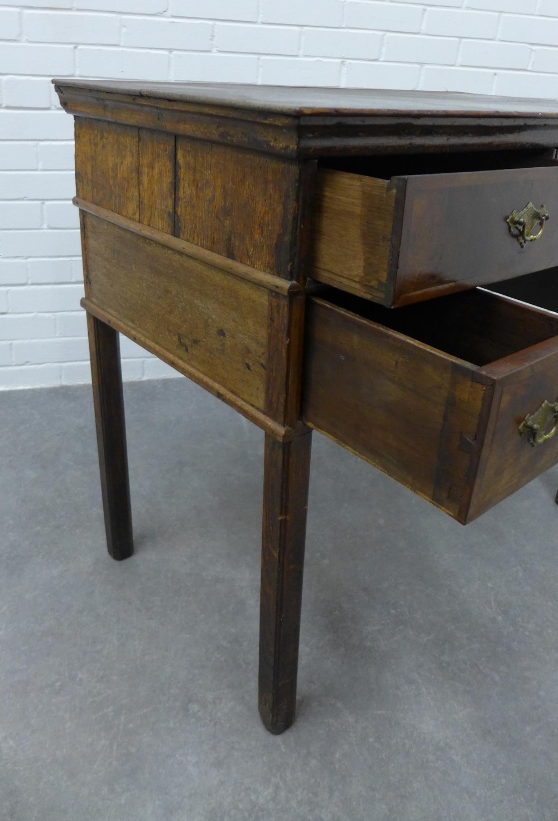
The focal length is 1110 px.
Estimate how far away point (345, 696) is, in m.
1.719
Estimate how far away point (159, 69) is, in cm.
242.2
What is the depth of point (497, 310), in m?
1.564
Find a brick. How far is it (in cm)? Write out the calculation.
Location: (71, 27)
Opposite edges: (23, 24), (119, 29)
Apparent size = √((119 − 23)² + (29 − 24)²) = 96 px
Real size ≈ 20.2 cm
Distance = focal length × real size / apparent size = 1110 × 20.2 / 96 = 233.6 cm
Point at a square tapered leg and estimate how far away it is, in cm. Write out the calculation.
Location: (112, 437)
Opposite edges: (99, 321), (119, 560)
Apparent size = √((119 − 99)² + (560 − 321)²) = 240 px
Real size ≈ 41.2 cm
Distance = focal length × real size / apparent size = 1110 × 41.2 / 240 = 190.6 cm
